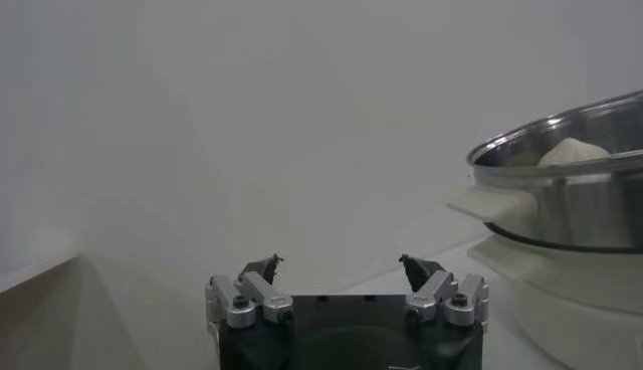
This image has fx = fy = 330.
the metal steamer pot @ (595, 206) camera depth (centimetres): 24.4
